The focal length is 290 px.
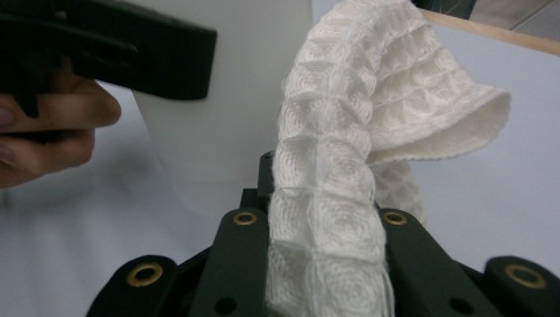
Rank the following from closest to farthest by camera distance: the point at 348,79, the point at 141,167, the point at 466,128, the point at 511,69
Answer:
the point at 348,79 < the point at 466,128 < the point at 141,167 < the point at 511,69

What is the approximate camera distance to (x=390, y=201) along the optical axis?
0.140m

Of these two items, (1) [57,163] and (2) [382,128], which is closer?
(2) [382,128]

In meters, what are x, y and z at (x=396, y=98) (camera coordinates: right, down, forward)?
(0.047, -0.024, 0.115)

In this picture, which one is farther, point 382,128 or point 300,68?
point 382,128

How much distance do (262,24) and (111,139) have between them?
0.661ft

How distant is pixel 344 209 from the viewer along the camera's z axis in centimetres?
6.7

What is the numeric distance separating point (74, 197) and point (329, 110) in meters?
0.212

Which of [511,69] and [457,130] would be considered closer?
[457,130]

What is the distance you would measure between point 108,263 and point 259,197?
0.135m

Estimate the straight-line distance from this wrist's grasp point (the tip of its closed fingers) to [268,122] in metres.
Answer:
0.033

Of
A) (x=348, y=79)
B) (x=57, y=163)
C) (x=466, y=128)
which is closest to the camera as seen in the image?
(x=348, y=79)

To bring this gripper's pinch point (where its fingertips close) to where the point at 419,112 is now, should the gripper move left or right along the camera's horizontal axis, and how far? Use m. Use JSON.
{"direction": "right", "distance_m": 0.046}

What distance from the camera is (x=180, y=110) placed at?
0.127m

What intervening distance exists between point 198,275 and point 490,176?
0.203 meters

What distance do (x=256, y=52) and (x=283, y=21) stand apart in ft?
0.050

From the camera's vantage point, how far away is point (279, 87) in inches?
4.96

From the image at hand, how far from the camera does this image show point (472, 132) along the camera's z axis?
0.107 metres

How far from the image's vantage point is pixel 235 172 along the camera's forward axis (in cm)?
15.0

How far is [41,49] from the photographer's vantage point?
116 mm

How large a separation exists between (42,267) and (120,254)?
4.6cm

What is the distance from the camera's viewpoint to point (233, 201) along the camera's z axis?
6.62 inches

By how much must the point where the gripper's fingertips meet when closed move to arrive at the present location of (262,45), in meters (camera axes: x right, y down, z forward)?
(-0.016, -0.051, 0.002)

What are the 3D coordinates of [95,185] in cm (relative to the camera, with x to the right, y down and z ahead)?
(-13.8, 2.1, 21.4)

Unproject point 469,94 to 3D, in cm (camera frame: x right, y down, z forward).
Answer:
(7.0, -2.3, 10.4)

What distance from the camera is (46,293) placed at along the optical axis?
6.28 inches

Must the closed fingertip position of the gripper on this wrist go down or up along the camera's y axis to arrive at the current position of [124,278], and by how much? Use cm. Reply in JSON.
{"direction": "down", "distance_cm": 1.8}
